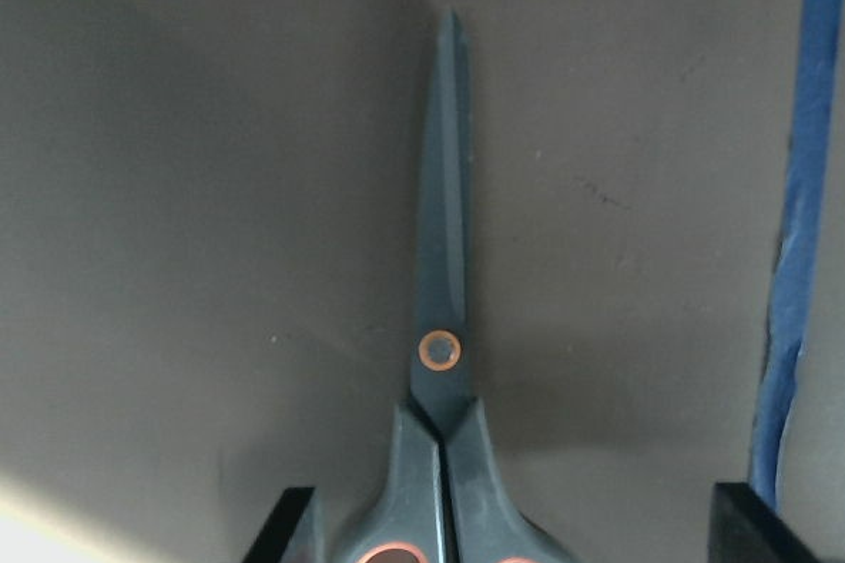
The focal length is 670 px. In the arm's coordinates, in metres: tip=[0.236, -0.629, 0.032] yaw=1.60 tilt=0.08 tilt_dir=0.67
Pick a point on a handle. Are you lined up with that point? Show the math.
Handle: at (403, 520)
Where the gripper would land: (506, 448)
Gap right in the image ≈ -0.028 m
Gap up in the image ≈ -0.014 m
Image right, in the arm's axes = (cos(yaw), sin(yaw)) = (cos(1.60), sin(1.60)) = (-0.029, 1.000)
Image up, in the arm's axes = (-sin(yaw), cos(yaw)) = (-1.000, -0.029)
Move = gap right * image right + gap up * image up = -0.028 * (-0.029, 1.000) + (-0.014) * (-1.000, -0.029) = (0.015, -0.028) m
New position = tip + move = (0.236, -0.629) + (0.015, -0.028) = (0.251, -0.657) m
Distance to move = sqrt(0.015^2 + (-0.028)^2) = 0.032 m
Lined up (within 0.02 m)? 0.032 >= 0.02, so no
